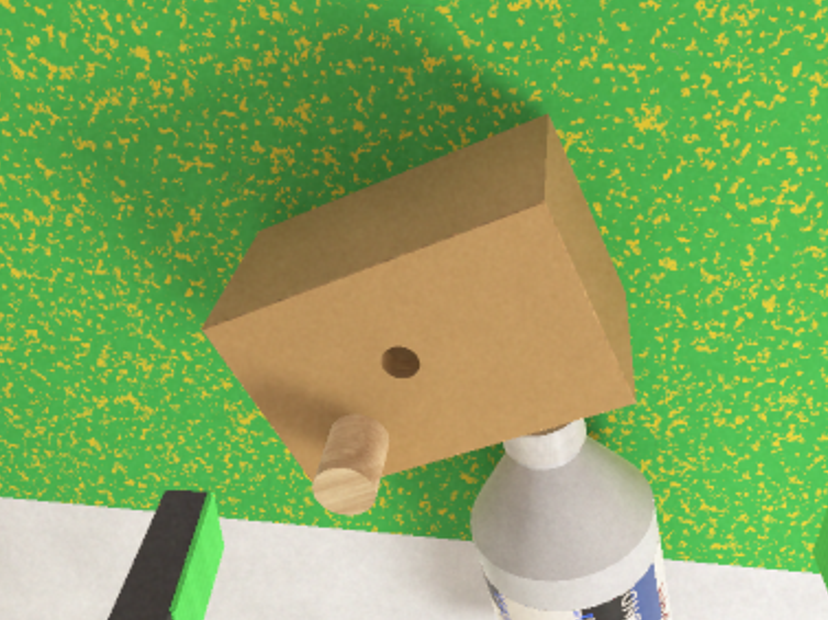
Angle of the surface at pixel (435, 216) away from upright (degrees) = 0
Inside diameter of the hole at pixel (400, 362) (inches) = 0.5
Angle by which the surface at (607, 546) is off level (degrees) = 47
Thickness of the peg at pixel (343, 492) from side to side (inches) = 0.8
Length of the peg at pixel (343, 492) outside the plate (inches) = 1.0
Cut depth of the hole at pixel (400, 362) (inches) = 0.4
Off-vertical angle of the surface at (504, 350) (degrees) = 90
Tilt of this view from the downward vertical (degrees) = 34
